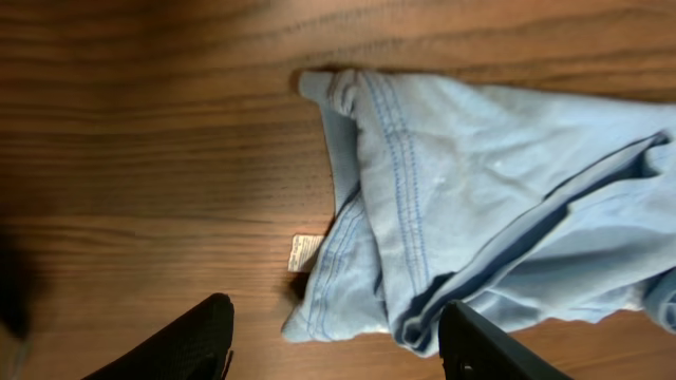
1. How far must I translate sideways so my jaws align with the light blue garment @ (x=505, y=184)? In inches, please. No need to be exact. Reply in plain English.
The left-right offset of the light blue garment @ (x=505, y=184) with respect to the end effector is 4in right.
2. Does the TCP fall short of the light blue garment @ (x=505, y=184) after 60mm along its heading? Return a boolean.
true
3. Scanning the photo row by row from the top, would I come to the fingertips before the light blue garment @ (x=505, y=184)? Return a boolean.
False.
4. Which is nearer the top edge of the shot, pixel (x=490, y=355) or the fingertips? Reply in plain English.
The fingertips are nearer the top of the shot than pixel (x=490, y=355).
